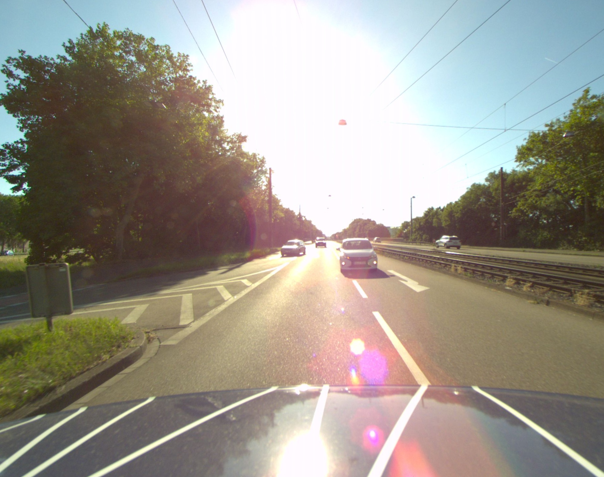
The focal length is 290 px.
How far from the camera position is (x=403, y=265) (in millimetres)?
15601

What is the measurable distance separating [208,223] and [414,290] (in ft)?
101

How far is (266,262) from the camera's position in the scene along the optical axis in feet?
69.7

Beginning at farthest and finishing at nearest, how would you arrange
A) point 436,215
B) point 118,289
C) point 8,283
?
point 436,215 → point 8,283 → point 118,289

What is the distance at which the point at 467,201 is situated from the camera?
4812cm

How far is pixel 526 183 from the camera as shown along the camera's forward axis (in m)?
37.4

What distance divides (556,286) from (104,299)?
14.2m

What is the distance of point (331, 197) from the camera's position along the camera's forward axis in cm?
4969

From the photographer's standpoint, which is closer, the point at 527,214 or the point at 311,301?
the point at 311,301

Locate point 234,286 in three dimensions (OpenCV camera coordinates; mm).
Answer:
(-2458, 1785, 11031)

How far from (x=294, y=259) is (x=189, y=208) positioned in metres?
12.4

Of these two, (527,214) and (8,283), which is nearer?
(8,283)

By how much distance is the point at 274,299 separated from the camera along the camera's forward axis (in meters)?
8.17

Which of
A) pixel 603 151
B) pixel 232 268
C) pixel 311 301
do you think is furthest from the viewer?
pixel 603 151

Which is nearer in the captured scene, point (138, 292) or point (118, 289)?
point (138, 292)

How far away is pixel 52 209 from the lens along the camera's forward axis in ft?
58.4

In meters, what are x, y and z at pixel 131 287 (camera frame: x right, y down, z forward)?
(-6.87, 2.02, 12.46)

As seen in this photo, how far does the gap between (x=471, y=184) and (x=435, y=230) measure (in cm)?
1499

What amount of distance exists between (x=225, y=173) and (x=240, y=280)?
75.4 feet

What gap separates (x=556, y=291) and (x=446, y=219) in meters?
49.2

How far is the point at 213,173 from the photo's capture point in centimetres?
2761

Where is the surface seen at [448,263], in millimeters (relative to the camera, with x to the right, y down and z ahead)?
(8603, 1493, 16229)

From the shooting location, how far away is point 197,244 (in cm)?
3298
